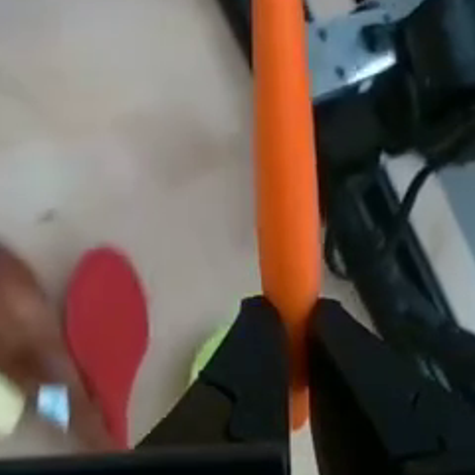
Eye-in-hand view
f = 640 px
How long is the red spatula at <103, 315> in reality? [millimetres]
76
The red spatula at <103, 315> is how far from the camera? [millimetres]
283
